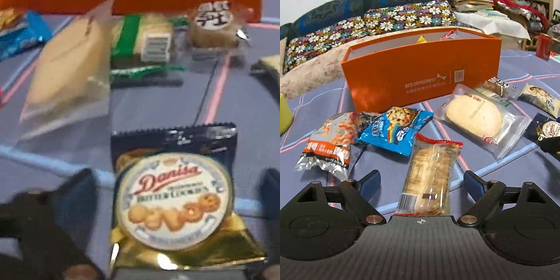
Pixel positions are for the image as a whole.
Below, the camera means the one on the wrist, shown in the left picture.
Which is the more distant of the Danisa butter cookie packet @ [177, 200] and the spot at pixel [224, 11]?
The farther one is the spot at pixel [224, 11].

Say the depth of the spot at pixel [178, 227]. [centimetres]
13.6 centimetres from the camera.

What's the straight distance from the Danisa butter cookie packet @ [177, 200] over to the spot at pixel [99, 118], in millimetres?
About 88 millimetres, straight-line.

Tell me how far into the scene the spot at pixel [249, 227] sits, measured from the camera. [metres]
0.146 metres from the camera.

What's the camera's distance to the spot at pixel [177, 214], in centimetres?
14.0 centimetres from the camera.

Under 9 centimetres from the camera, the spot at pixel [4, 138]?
no

